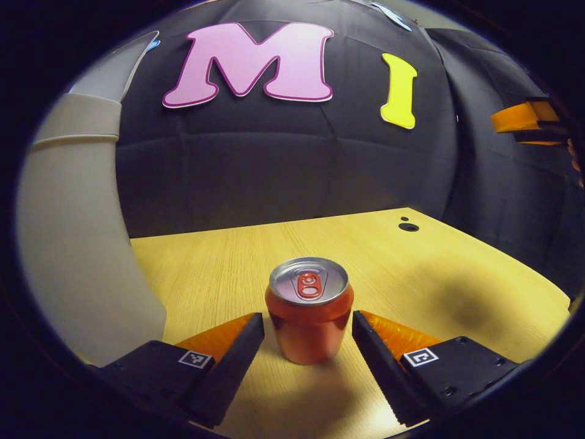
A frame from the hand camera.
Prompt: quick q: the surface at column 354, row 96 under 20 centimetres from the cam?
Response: No.

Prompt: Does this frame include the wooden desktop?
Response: Yes.

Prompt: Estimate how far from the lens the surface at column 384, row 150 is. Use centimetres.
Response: 44.7 centimetres.

